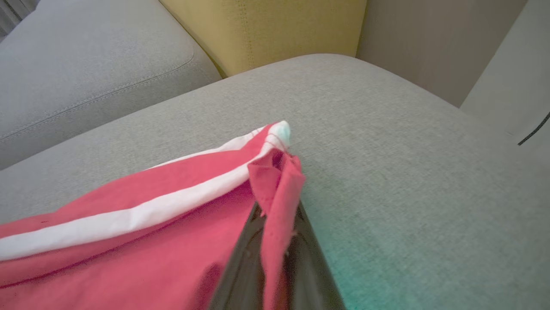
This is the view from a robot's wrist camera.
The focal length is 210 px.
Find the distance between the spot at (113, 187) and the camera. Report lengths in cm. The camera is 13.5 centimetres from the spot at (113, 187).
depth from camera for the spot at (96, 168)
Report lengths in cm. Estimated at 18.7 centimetres.
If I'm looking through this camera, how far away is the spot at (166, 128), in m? About 0.215 metres.
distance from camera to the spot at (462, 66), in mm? Somewhere near 389 millimetres.
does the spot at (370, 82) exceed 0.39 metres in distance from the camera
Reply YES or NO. NO
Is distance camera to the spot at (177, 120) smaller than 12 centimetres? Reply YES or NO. NO
